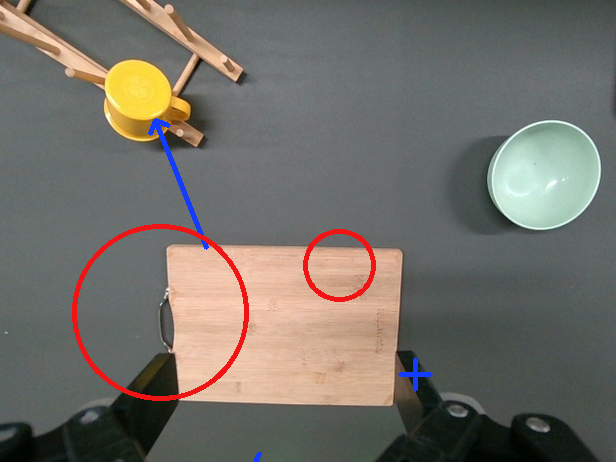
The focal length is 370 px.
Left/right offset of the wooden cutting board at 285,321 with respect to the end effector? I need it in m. 0.03 to the left
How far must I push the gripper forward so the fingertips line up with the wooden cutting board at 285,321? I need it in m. 0.37
